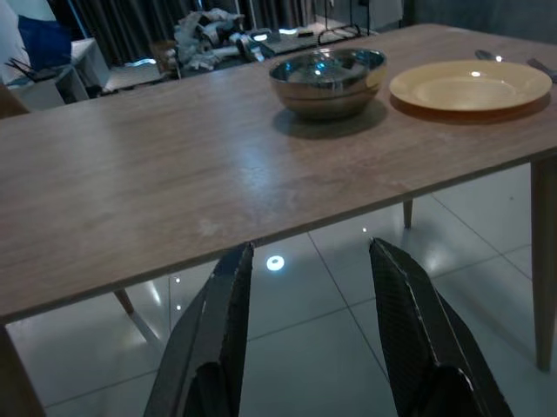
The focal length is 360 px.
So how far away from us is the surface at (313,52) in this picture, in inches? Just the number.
20.6
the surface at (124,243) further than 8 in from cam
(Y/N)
Y
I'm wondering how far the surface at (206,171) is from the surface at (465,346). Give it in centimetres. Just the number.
36.3
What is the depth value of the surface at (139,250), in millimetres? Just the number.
305
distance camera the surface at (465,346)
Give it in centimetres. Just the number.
7.1
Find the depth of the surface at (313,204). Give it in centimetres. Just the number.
32.8
